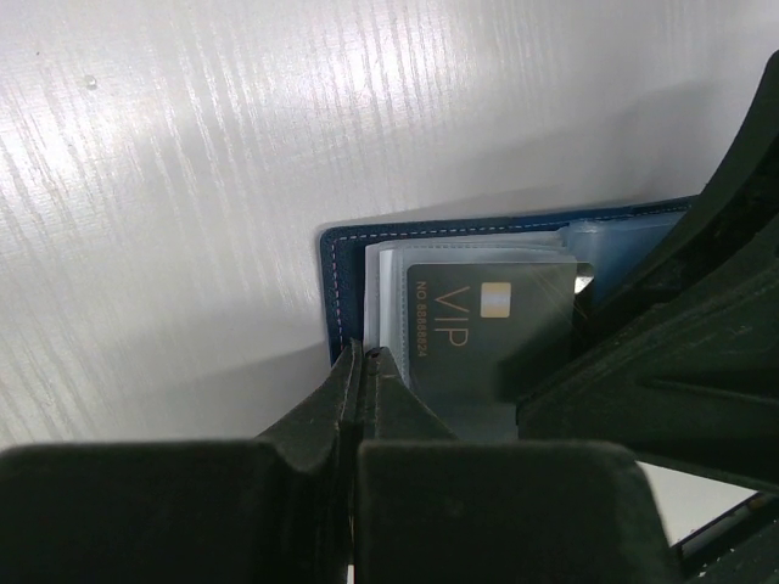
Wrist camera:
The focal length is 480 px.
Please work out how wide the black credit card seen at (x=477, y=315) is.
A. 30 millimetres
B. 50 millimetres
B

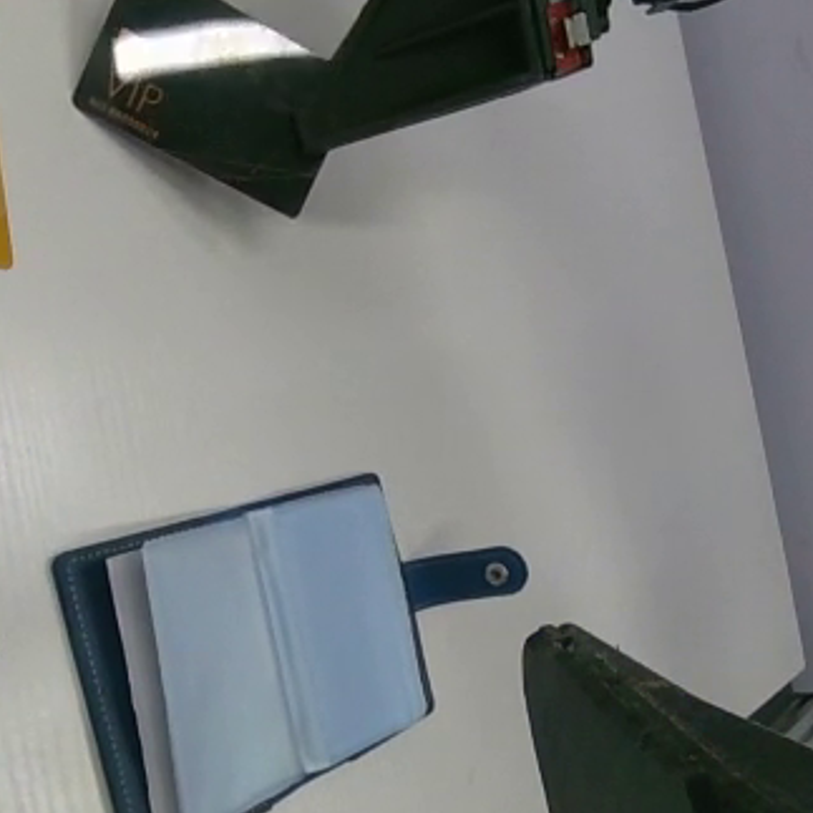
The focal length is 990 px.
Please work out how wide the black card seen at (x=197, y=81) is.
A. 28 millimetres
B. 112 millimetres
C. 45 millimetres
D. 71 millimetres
D

